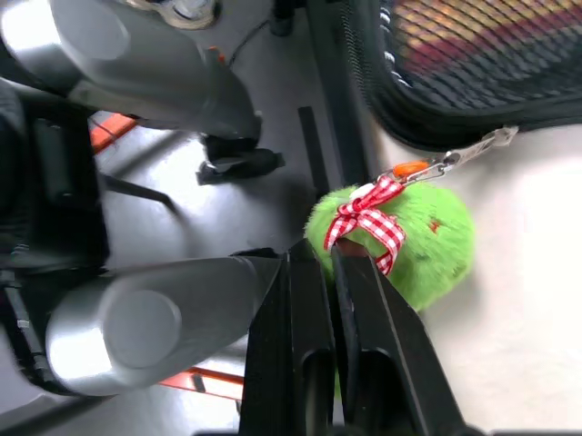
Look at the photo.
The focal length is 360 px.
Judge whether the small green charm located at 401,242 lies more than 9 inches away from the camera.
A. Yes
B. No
B
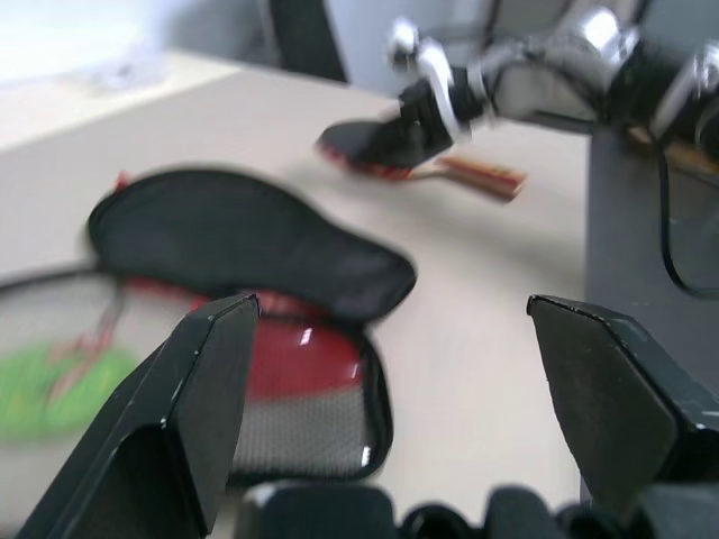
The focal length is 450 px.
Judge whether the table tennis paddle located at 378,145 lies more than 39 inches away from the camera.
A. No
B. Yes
A
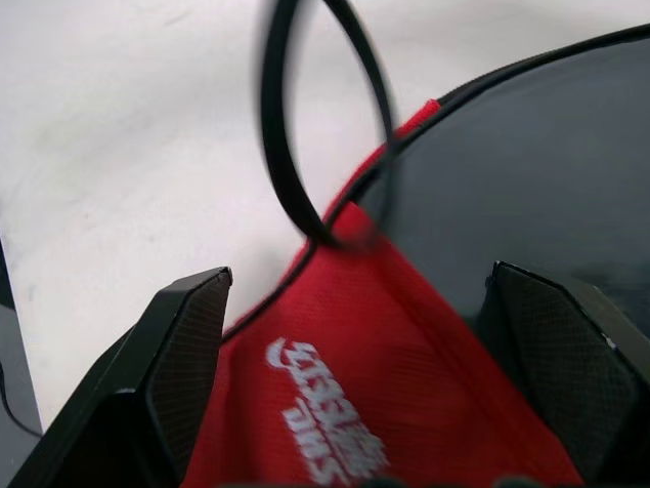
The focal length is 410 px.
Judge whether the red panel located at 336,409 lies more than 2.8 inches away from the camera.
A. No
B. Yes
B
